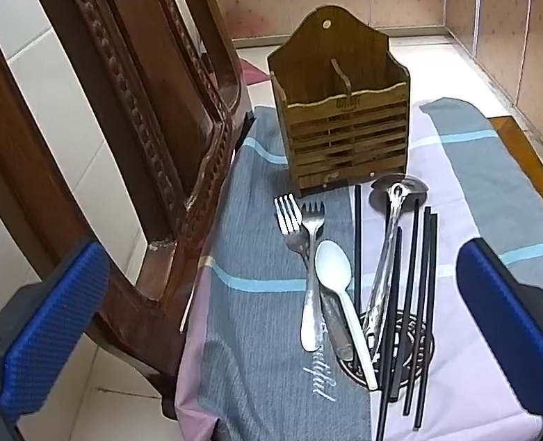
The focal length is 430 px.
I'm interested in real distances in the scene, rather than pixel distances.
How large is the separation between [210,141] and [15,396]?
1.315ft

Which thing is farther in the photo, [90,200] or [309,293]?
[90,200]

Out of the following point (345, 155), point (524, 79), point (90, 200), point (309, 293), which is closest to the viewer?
point (309, 293)

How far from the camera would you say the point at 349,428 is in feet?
0.999

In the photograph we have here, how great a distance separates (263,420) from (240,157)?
340mm

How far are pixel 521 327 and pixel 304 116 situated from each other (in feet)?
1.262

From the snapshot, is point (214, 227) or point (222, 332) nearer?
point (222, 332)

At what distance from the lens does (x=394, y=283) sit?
0.406 m

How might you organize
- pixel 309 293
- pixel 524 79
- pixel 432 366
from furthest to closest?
pixel 524 79 > pixel 309 293 > pixel 432 366

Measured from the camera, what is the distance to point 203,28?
0.498m

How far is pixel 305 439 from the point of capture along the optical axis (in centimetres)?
30.3

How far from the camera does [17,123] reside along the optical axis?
0.621 ft

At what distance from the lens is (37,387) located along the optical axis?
0.077 meters

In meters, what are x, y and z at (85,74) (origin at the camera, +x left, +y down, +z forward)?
(0.137, -0.101, 0.279)

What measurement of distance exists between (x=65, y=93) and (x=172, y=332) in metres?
0.651

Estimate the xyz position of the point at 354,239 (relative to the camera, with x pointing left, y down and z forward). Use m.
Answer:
(-0.088, 0.022, 0.456)

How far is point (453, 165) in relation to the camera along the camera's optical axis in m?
0.502

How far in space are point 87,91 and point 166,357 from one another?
8.15 inches

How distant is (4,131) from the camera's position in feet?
0.602

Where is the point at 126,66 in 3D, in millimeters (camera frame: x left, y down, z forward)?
(113, -114, 300)

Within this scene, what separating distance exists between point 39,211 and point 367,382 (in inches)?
10.78

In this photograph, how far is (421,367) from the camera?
1.092 feet

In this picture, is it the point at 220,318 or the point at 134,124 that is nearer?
the point at 134,124
